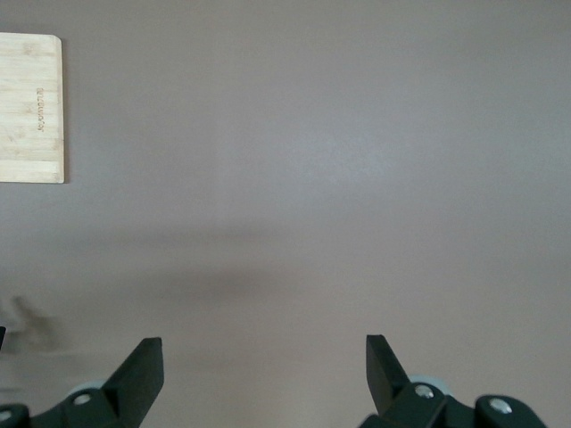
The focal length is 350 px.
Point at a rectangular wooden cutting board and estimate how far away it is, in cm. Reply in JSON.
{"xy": [30, 57], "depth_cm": 55.9}
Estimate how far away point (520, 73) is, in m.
0.580
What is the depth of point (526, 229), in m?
0.605
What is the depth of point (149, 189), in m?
0.593
